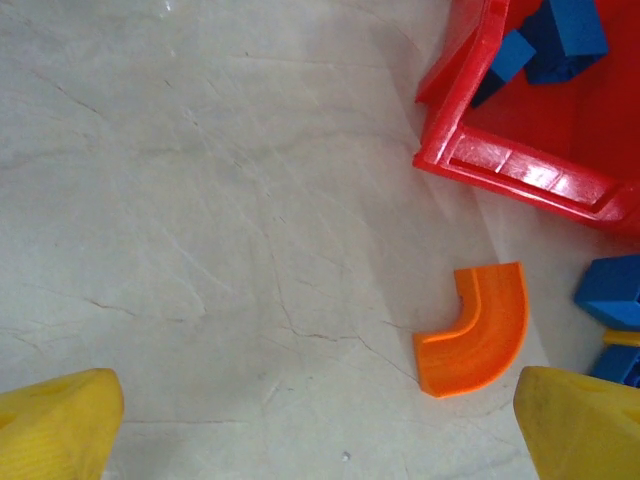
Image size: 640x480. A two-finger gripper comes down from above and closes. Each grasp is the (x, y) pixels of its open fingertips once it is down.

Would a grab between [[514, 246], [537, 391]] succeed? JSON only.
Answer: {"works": false, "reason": "slips"}

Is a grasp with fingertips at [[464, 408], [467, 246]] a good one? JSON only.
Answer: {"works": true}

